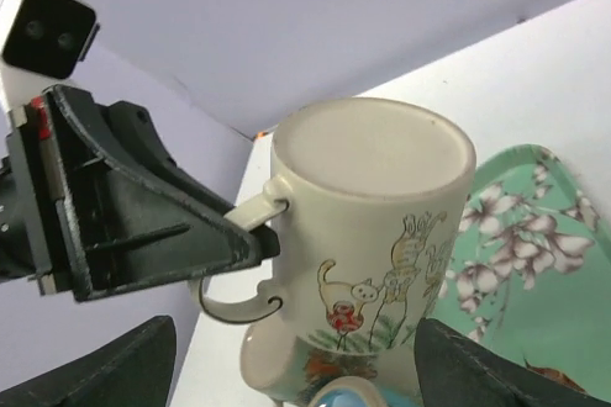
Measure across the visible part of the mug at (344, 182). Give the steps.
Actual span ≈ 13.5 cm
Endpoints: (299, 336), (370, 98)
Span in pixels = √((370 - 299)² + (336 - 98)²) = 248 px
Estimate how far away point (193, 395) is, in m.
0.719
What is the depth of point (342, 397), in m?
0.334
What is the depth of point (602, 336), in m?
0.335
